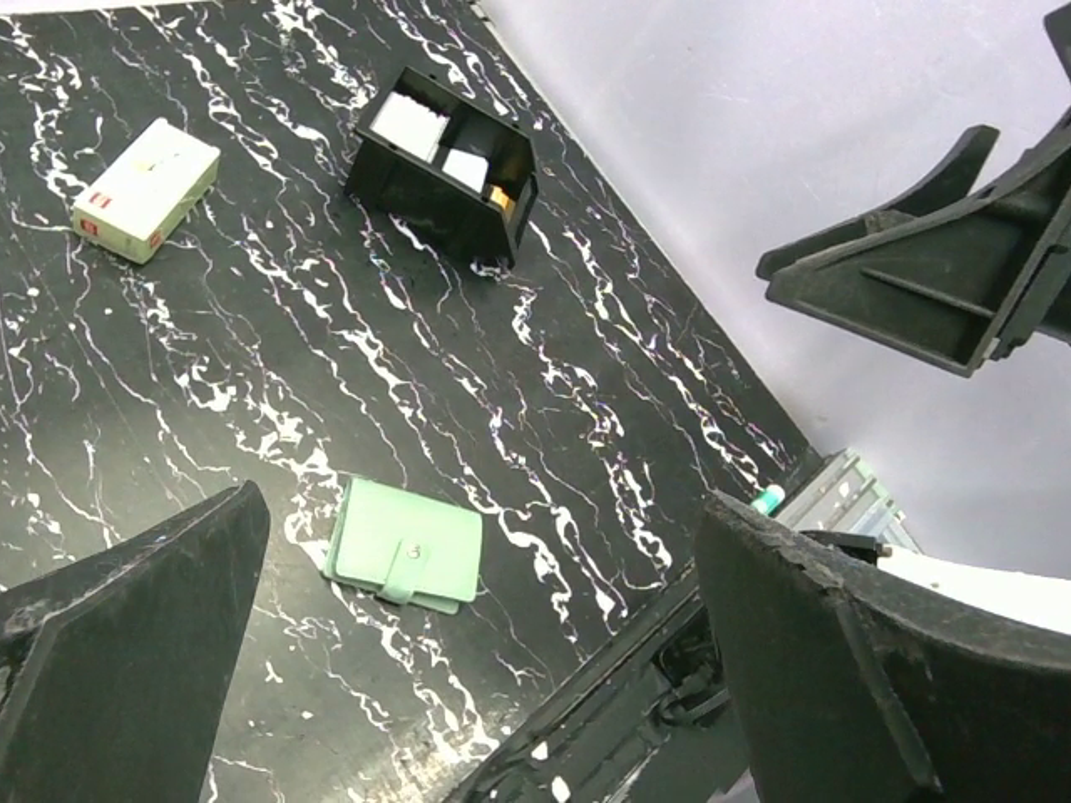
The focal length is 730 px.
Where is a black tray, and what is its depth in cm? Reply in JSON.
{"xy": [434, 184], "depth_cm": 63.1}
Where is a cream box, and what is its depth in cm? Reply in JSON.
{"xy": [144, 186], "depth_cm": 53.7}
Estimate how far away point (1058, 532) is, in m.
0.682
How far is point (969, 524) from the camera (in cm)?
74.1
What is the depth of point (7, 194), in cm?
52.5
